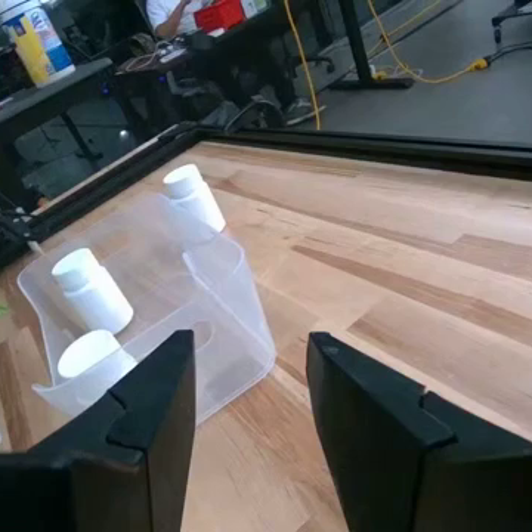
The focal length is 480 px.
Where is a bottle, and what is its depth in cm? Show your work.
Pixel: (93, 294)
Endpoints: (66, 255), (117, 331)
Span in pixels = √((117 - 66)² + (331 - 255)²) = 92 px
Real span ≈ 7.5 cm
Distance = focal length × real span / span in pixels = 480 × 7.5 / 92 = 39.1 cm
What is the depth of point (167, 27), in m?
2.518
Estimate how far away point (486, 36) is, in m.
3.126
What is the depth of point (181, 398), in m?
0.079
